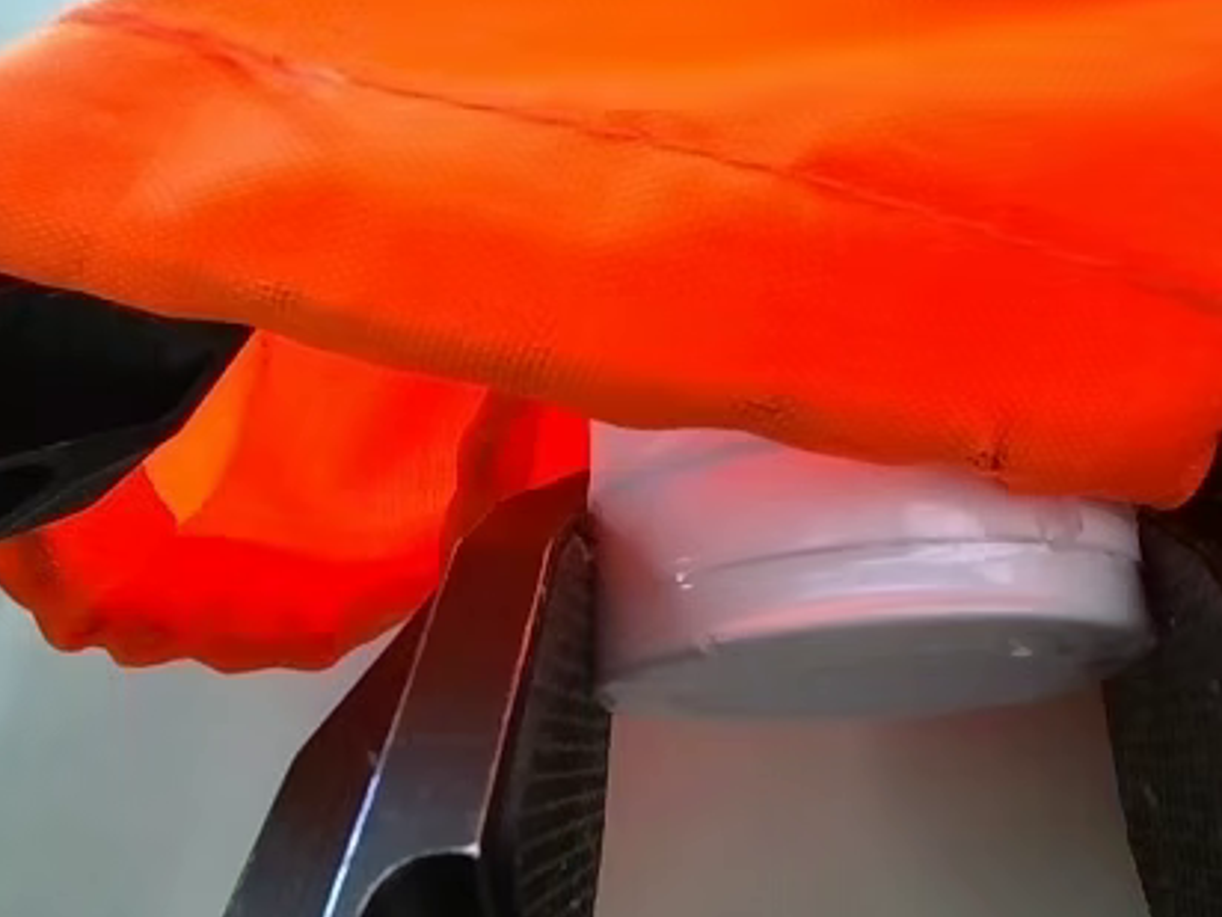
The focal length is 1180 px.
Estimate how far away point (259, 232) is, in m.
0.061
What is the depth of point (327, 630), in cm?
12.2
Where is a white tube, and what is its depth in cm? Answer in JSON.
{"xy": [840, 574], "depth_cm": 6.6}
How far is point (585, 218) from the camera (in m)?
0.062
